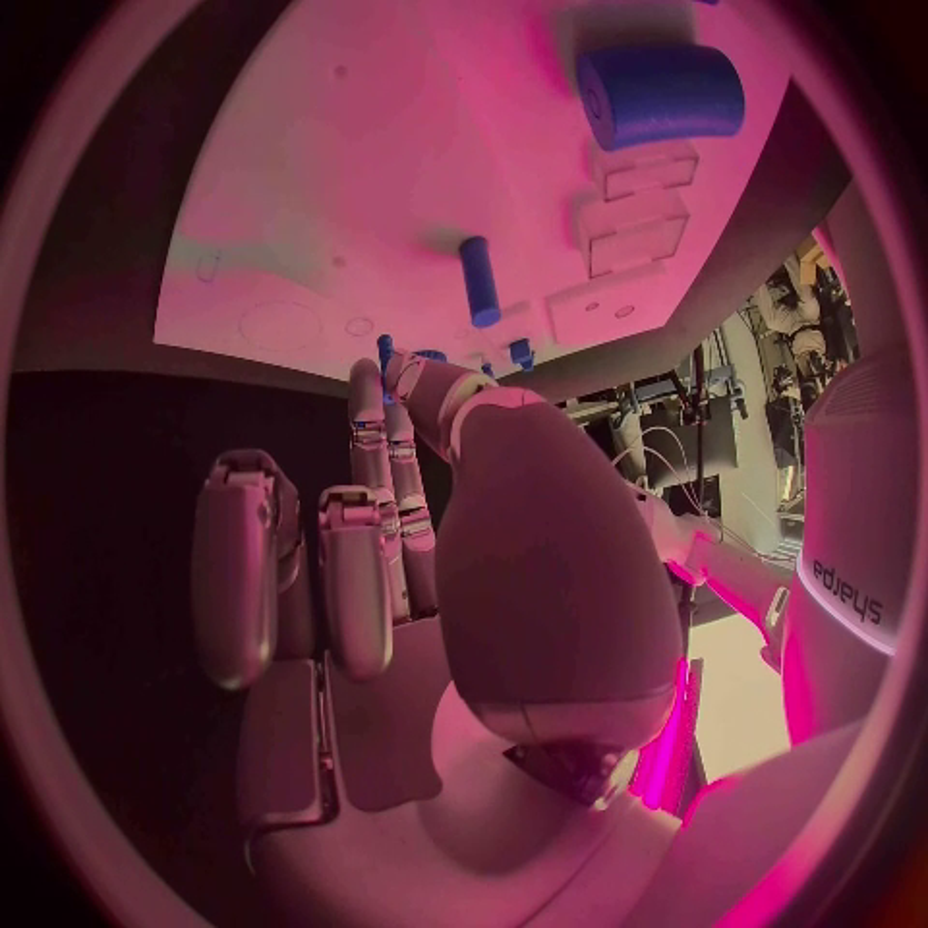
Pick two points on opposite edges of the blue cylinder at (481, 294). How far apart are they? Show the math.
Physical size ≈ 4.3 cm
Edge pixels: (472, 239), (487, 325)
Apparent size = √((487 - 472)² + (325 - 239)²) = 87 px
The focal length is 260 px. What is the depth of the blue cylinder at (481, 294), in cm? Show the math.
Distance from the camera = focal length · physical size / apparent size = 260 · 4.3 / 87 = 12.9 cm
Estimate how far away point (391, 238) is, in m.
0.12
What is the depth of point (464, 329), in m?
0.23
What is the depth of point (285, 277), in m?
0.12
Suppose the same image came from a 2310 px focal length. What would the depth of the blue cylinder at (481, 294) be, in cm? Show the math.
Distance from the camera = focal length · physical size / apparent size = 2310 · 4.3 / 87 = 114.2 cm
